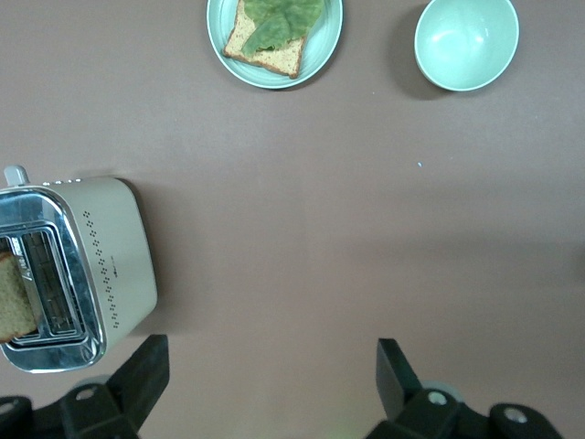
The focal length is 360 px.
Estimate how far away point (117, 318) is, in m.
0.500
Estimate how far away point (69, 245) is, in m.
0.442
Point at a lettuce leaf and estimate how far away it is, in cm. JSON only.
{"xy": [281, 20], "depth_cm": 50.6}
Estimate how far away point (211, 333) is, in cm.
64.1
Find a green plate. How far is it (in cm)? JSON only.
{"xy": [324, 37], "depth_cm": 53.1}
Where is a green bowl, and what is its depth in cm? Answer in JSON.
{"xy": [466, 38], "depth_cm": 50.7}
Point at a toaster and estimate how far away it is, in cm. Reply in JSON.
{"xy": [74, 233], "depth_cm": 44.1}
